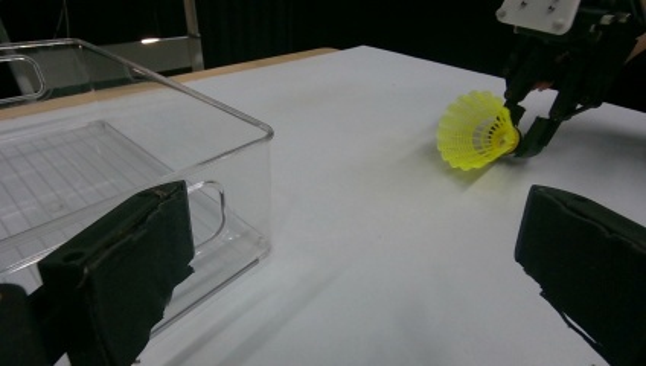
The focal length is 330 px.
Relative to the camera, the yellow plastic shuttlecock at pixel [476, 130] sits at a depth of 0.285 meters.
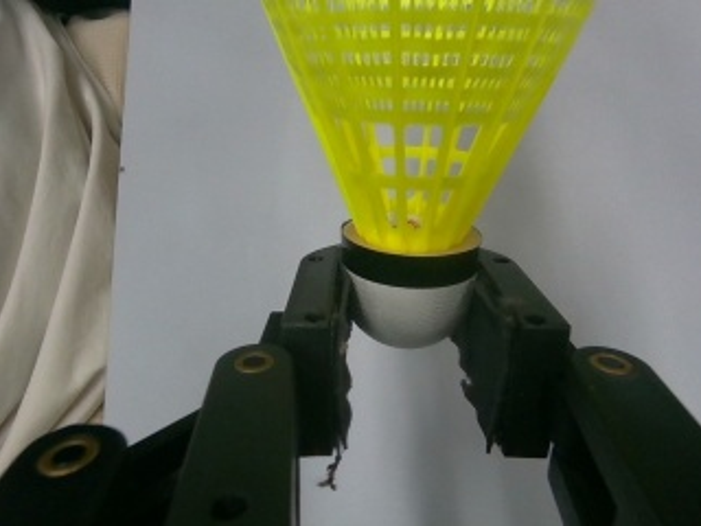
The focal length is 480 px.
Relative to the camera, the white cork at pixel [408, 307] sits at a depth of 0.084 meters.
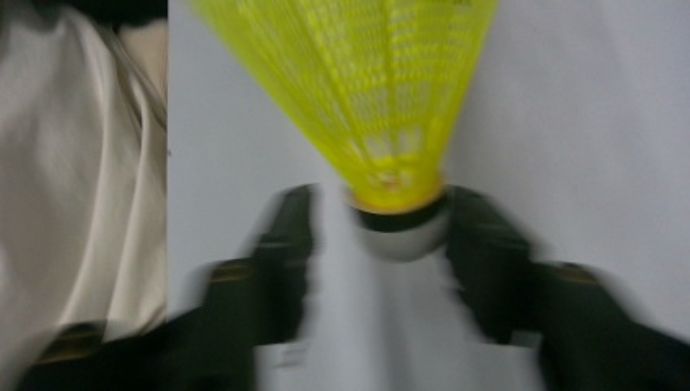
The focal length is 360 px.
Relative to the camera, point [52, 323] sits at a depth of 0.192 meters.
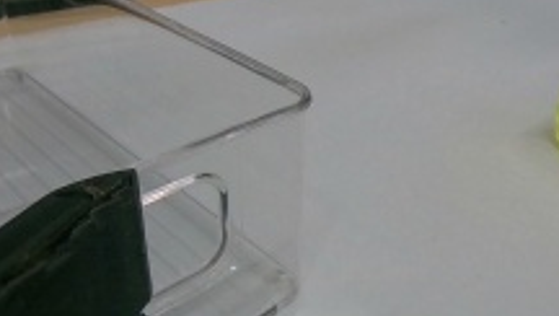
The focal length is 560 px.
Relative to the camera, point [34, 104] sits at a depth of 0.322 meters.
